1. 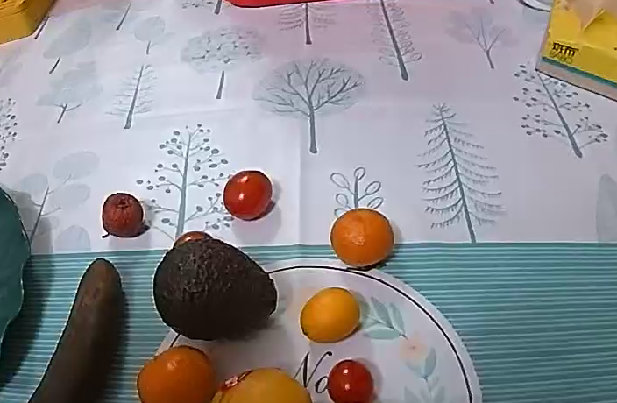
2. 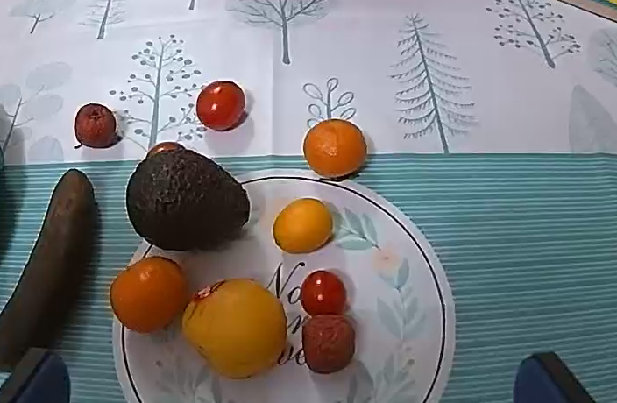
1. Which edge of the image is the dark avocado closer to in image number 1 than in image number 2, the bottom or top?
bottom
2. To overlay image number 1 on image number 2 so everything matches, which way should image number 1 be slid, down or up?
up
